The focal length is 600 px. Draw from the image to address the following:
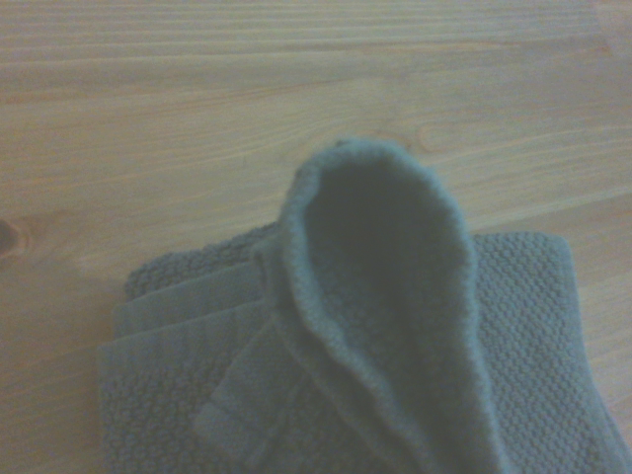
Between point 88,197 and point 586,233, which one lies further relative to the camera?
point 586,233

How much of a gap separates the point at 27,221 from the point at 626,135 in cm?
35.9

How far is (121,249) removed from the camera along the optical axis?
0.245 m

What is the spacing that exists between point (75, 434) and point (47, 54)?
6.08 inches

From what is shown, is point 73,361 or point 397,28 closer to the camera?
point 73,361

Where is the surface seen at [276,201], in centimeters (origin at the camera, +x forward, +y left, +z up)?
(27.8, 1.7, 2.0)

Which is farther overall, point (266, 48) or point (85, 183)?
point (266, 48)

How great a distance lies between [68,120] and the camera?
249 millimetres

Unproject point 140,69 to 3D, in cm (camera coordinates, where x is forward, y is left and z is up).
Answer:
(26.8, 7.7, 7.8)

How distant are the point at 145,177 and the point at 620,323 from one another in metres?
0.274

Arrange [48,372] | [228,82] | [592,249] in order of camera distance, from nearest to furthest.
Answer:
[48,372] < [228,82] < [592,249]

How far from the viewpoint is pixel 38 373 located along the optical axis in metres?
0.221

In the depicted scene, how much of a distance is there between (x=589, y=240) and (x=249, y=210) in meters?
0.209

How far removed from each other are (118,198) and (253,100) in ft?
0.269

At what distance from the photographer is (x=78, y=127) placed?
25.0cm

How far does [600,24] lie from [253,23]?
0.258 m

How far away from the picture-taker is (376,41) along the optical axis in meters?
0.328

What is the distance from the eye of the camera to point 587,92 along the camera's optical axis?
389mm

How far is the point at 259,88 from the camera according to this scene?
0.291 meters

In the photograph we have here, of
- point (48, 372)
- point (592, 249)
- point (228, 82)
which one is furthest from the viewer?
point (592, 249)

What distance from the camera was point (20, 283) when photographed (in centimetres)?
22.6

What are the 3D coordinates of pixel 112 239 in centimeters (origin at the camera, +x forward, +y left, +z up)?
(24.4, 8.2, 0.2)

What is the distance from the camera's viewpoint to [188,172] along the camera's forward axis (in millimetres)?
265
